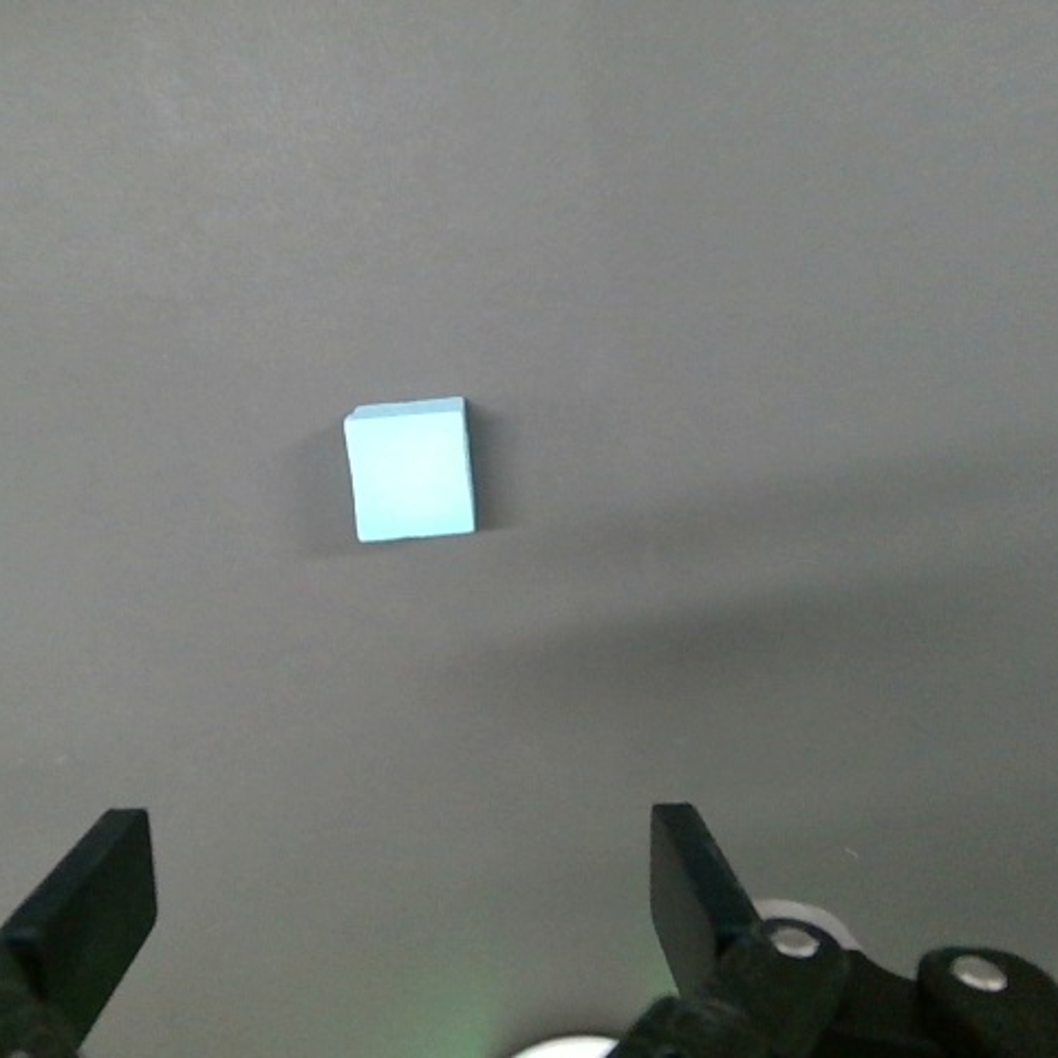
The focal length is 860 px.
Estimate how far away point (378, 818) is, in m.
0.540
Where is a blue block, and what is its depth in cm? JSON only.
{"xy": [411, 457], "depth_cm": 42.0}
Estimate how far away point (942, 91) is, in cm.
42.8
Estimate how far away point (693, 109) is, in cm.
43.2
